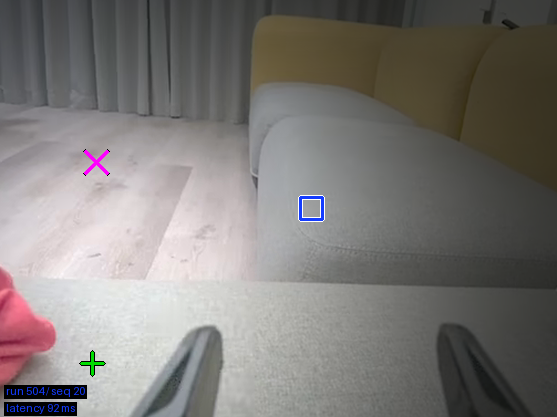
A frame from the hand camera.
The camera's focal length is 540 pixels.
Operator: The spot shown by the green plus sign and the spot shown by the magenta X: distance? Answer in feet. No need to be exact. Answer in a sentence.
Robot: The spot shown by the green plus sign and the spot shown by the magenta X sit about 7 ft from each other.
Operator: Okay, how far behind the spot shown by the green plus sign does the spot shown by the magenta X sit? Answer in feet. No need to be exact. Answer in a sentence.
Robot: The distance from the camera to the spot shown by the magenta X exceeds that to the spot shown by the green plus sign by 7 ft.
